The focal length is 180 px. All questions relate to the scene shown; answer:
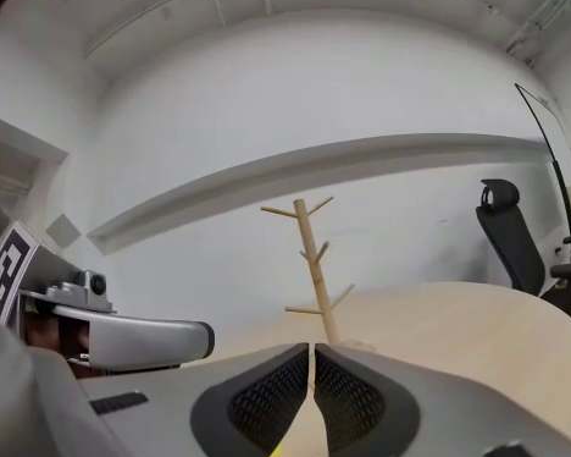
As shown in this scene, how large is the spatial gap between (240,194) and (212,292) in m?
0.568

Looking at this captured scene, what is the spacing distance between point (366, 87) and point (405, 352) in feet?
4.217

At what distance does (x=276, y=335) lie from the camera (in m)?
0.563

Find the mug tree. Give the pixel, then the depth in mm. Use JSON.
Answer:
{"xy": [315, 257], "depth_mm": 328}

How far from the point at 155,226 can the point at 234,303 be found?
71.9 centimetres

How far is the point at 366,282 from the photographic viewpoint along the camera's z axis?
34.57 inches

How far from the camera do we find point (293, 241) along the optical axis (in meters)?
0.966

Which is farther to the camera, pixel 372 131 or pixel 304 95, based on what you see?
pixel 304 95

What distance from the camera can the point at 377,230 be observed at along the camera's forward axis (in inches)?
36.09

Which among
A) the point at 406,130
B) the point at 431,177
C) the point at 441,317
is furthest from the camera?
the point at 431,177

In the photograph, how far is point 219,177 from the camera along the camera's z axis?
3.215 ft

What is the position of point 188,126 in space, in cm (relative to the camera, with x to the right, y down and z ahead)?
(-58.6, -61.0, 100.4)

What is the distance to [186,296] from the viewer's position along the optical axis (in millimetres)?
996

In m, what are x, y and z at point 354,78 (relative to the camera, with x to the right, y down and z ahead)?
(0.384, -0.926, 0.924)

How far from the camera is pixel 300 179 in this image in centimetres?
101.8

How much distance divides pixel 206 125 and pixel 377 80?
105.4 centimetres

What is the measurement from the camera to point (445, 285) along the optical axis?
1.627ft

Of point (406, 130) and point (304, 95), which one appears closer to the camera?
point (406, 130)
